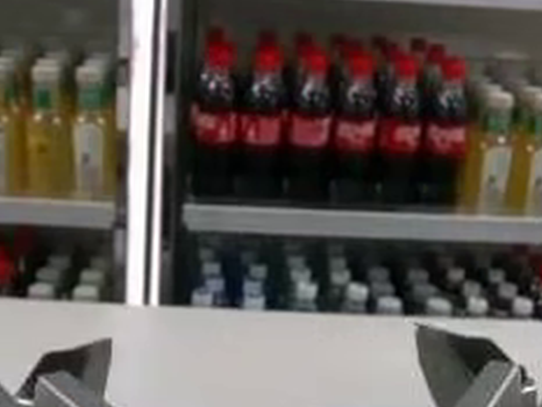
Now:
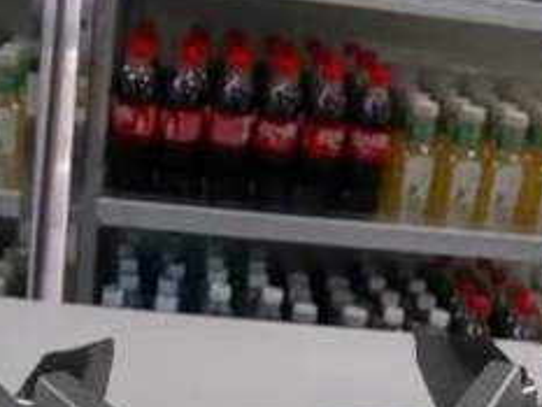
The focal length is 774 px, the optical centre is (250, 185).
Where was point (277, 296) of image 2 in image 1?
[362, 292]
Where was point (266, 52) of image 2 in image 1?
[338, 53]
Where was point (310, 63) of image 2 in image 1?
[380, 62]
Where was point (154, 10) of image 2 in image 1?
[229, 19]
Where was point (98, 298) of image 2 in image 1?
[187, 301]
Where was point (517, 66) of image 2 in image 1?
out of view
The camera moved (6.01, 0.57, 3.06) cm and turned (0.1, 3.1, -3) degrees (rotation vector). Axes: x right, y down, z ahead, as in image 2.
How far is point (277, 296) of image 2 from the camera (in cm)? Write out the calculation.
Same point in image 1: (362, 292)
Lens distortion: small
Corrected for the turn = (362, 292) rotated by (-0.1, -3.1, 3) degrees = (314, 297)
Parallax in x = 314 − 277 = 37 px
Pixels from centre = 314 − 250 = 64 px
Depth = (focal length × move right − pixels from centre × move ahead) ÷ parallax = (774 × 6.01 − 64 × 3.06) ÷ 37 = (4651.74 − 195.84) ÷ 37 = 4455.9 ÷ 37 = 120.4 cm
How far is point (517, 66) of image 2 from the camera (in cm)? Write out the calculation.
Same point in image 1: out of view, so can't triangulate
Depth by eye ≈ 153.9 cm
